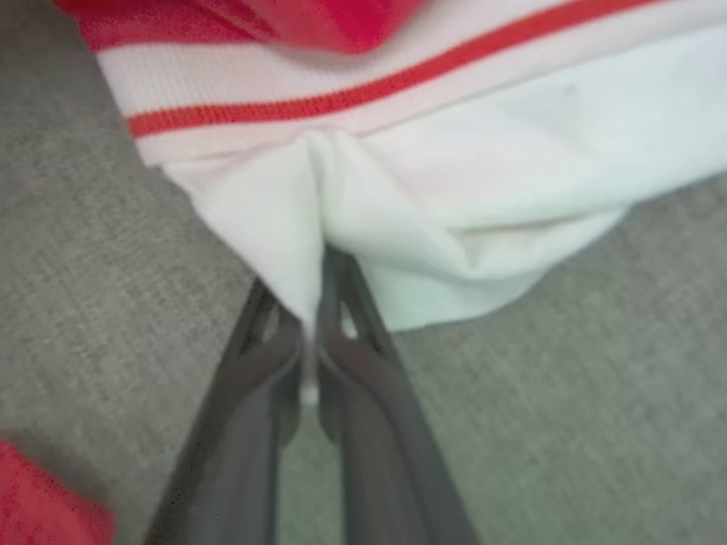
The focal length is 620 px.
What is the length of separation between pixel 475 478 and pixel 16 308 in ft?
0.269

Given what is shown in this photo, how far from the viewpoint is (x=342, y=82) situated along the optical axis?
9.1cm

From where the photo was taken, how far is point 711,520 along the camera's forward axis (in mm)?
119

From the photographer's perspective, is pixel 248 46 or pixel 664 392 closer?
pixel 248 46

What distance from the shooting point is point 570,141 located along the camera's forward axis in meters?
0.088

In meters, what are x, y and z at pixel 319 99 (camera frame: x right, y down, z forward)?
(-0.007, -0.026, 0.090)

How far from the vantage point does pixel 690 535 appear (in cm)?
11.8

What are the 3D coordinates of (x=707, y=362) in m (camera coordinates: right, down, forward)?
(0.062, 0.016, 0.118)

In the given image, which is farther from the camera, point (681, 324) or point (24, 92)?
point (681, 324)

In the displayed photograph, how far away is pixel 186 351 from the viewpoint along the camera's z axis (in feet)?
0.325

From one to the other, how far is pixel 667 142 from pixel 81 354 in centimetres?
9.5

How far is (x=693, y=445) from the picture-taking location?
11.8 cm

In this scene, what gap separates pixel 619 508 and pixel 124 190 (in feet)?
0.337

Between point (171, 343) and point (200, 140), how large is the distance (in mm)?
35

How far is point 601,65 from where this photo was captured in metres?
0.085

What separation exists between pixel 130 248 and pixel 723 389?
0.109 meters

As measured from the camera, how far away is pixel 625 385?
115 millimetres

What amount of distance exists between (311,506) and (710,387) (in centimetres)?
7.6

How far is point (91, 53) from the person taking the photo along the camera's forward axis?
9.4cm

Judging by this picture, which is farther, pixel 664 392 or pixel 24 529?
pixel 664 392

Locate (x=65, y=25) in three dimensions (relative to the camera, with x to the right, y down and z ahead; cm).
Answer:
(-5.0, -4.1, 9.4)
